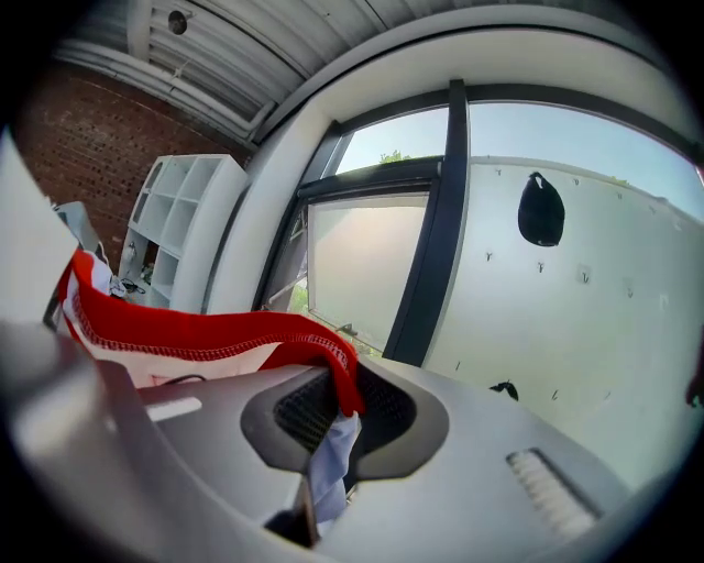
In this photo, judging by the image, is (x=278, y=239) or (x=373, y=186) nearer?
(x=373, y=186)

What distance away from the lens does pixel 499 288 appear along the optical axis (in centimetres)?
37.7

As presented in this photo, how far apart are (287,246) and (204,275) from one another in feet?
1.982

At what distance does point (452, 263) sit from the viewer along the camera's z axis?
0.389m

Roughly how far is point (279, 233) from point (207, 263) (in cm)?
53.2

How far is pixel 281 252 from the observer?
99.9 cm

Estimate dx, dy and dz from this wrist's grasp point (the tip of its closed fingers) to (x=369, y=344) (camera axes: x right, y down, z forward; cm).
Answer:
(10.1, 31.0, 72.5)

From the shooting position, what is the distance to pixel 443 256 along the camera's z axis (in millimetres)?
407

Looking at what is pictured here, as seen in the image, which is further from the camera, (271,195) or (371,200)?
(271,195)

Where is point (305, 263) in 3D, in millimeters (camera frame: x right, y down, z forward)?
(-328, -85, 1172)

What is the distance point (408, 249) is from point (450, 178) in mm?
295

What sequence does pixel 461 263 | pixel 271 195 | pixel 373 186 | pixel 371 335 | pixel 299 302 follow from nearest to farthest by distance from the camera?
pixel 461 263 < pixel 373 186 < pixel 371 335 < pixel 271 195 < pixel 299 302

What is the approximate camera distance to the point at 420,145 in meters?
0.674

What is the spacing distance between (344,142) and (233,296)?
137.1 centimetres

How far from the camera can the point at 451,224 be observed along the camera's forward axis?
1.345 feet

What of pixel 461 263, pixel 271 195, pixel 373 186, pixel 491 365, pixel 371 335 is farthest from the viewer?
pixel 271 195

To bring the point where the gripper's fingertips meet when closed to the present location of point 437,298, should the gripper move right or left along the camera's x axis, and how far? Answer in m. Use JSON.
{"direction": "right", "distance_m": 0.224}

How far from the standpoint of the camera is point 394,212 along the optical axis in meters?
0.697

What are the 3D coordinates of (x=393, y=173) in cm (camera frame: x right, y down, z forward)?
(16.9, -41.0, 60.0)

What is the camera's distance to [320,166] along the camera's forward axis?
3.587 ft

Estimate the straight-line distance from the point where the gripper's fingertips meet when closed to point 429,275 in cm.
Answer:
38.4

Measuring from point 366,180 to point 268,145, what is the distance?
1231 millimetres

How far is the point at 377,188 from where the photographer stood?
0.682m

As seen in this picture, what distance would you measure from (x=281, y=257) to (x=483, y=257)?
3.332 feet

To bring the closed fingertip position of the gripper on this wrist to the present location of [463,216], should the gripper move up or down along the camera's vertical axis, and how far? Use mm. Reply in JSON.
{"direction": "up", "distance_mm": 225}

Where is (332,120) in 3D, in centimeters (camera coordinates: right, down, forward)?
(-14.8, -125.9, 106.4)
